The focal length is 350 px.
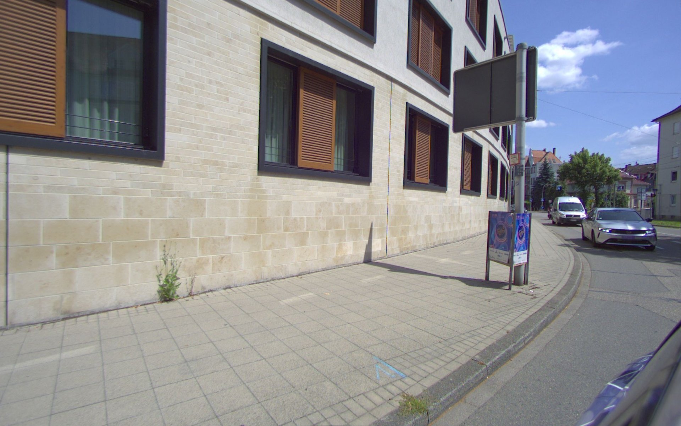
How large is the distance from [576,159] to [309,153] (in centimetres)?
7414

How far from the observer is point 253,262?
571cm

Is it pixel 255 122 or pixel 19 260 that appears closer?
pixel 19 260

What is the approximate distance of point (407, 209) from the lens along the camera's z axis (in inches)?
365

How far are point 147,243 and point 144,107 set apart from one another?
1.77 meters

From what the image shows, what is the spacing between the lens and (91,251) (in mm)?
4123

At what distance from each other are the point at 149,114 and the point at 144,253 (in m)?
1.81

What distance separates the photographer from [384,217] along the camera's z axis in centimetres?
837

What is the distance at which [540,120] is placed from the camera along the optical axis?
260 inches

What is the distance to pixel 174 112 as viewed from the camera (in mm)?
4749

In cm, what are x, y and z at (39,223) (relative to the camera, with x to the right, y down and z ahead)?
(-317, 15, 377)

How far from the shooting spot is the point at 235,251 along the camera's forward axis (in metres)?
5.45

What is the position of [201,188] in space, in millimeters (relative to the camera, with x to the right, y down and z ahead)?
(-1928, -282, 5061)

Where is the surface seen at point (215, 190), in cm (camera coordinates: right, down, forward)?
(-178, -26, 518)

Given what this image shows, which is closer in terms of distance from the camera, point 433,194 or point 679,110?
point 433,194

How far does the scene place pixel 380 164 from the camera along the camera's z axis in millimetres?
8169

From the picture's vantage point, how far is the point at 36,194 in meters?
3.74

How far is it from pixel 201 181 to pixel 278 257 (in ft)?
6.00

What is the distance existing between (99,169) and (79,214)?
0.54 metres

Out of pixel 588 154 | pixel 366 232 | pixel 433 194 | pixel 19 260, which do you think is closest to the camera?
pixel 19 260

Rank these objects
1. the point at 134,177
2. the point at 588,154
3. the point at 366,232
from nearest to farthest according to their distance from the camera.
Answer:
the point at 134,177 < the point at 366,232 < the point at 588,154

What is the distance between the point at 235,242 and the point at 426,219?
6302 millimetres

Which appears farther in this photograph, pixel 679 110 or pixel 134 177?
pixel 679 110
